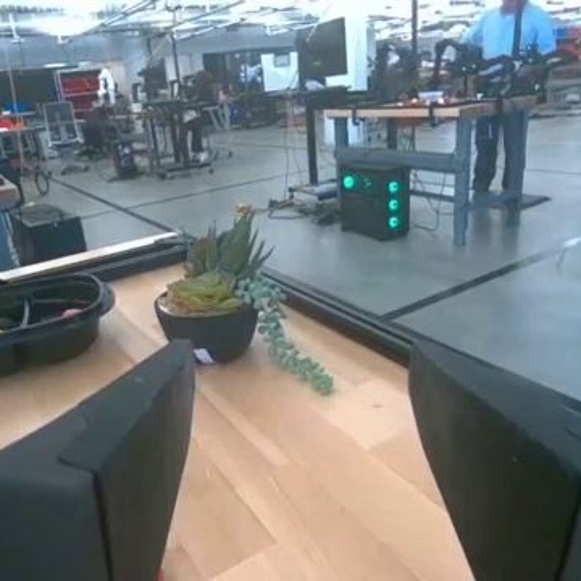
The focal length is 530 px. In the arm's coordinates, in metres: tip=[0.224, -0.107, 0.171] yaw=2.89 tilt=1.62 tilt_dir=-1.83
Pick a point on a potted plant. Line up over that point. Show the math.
Potted plant: pixel (215, 307)
Going straight down, the gripper lands: below the image
Error right in the image ≈ -0.059 m
Error up in the image ≈ 0.353 m
Image right, in the arm's axes = (cos(yaw), sin(yaw)) = (cos(2.89), sin(2.89)) = (-0.969, 0.249)
Image up, in the arm's axes = (-sin(yaw), cos(yaw)) = (-0.249, -0.969)
Move = error right × image right + error up × image up = -0.059 × (-0.969, 0.249) + 0.353 × (-0.249, -0.969) = (-0.031, -0.357) m
Goal = tip + move = (0.224, -0.107) + (-0.031, -0.357) = (0.193, -0.464) m
Distance to move = √((-0.031)² + (-0.357)²) = 0.358 m
Already lined up (within 0.02 m)? 0.358 ≥ 0.02, so no
